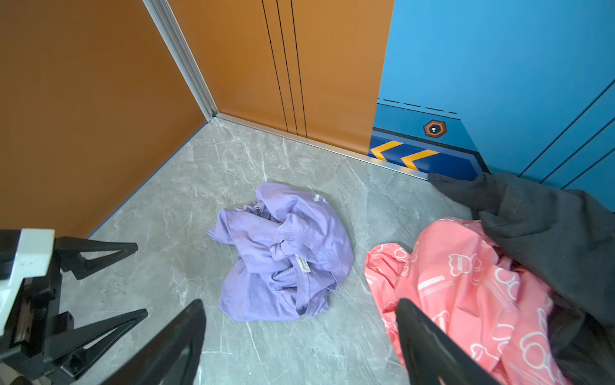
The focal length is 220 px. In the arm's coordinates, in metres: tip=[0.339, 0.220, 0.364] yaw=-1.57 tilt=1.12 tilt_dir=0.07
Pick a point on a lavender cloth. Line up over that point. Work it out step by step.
Lavender cloth: at (289, 225)
Spot straight below the gripper: (325, 349)
Error right in the picture ~ -0.053 m
Error up in the picture ~ 0.182 m
Picture right, in the arm's axes = (cos(yaw), sin(yaw)) = (cos(-1.57), sin(-1.57)) = (0.001, -1.000)
Picture up, in the arm's axes = (-sin(yaw), cos(yaw)) = (1.000, 0.001)
Move = error right * picture right + error up * picture up = -0.053 * (0.001, -1.000) + 0.182 * (1.000, 0.001) = (0.182, 0.053) m
Target = tip + move = (0.339, 0.220) + (0.182, 0.053) = (0.521, 0.273) m
Distance to move = sqrt(0.182**2 + 0.053**2) = 0.190 m
Lined up to begin with (within 0.02 m)? 0.190 >= 0.02, so no
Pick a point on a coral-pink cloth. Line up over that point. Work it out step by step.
Coral-pink cloth: at (490, 305)
Spot straight below the gripper: (325, 349)
Error right in the picture ~ 0.199 m
Error up in the picture ~ 0.031 m
Picture right, in the arm's axes = (cos(yaw), sin(yaw)) = (cos(-1.57), sin(-1.57)) = (0.001, -1.000)
Picture up, in the arm's axes = (-sin(yaw), cos(yaw)) = (1.000, 0.001)
Move = error right * picture right + error up * picture up = 0.199 * (0.001, -1.000) + 0.031 * (1.000, 0.001) = (0.031, -0.199) m
Target = tip + move = (0.339, 0.220) + (0.031, -0.199) = (0.370, 0.021) m
Distance to move = sqrt(0.031**2 + (-0.199)**2) = 0.201 m
Lined up to begin with (within 0.02 m)? 0.201 >= 0.02, so no
